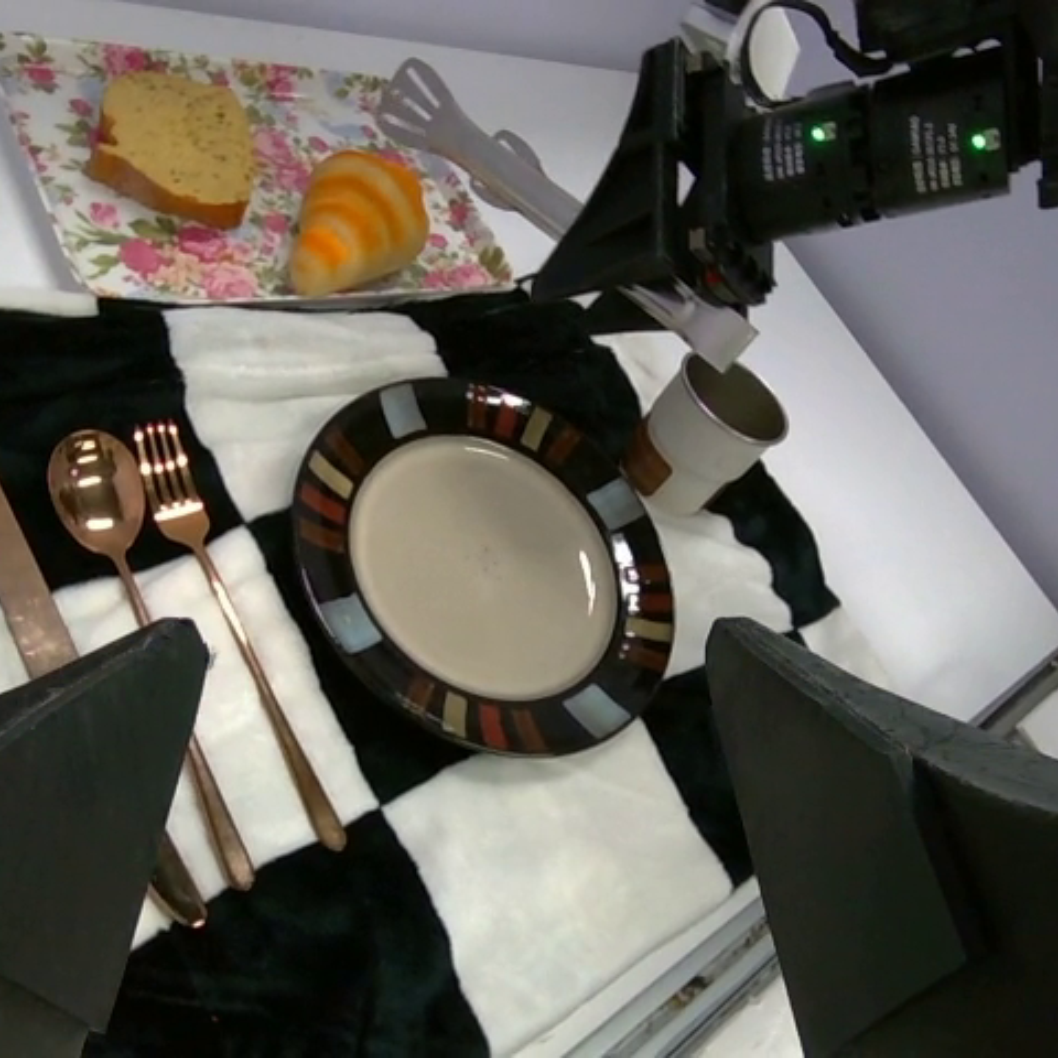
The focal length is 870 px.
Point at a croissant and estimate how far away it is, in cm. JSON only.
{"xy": [358, 217], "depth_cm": 50.9}
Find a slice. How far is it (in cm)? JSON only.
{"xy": [175, 144], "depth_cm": 50.1}
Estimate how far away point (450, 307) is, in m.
0.560
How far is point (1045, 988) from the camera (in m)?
0.063
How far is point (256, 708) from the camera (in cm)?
37.2
